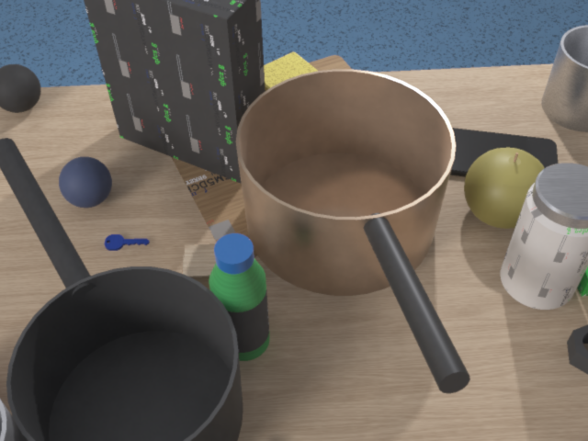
The estimated distance from the ball at (84, 182) to the bottle at (242, 293) is 0.250 m.
Between the pot at (351, 171) and the bottle at (242, 293), the lens is nearest to the bottle.
The estimated depth of pixel (146, 116) from the camera is 0.766 m.
Measured from the camera, the ball at (84, 182) is 0.712 m away.
The distance of the pot at (351, 171) from pixel (464, 382) is about 0.350 m.
The distance from the camera to pixel (21, 47) is 2.295 m.
Seen from the camera, of pixel (464, 382) and pixel (62, 63) the further one is pixel (62, 63).
Of pixel (212, 325) and pixel (317, 100), nearest the camera position is pixel (212, 325).
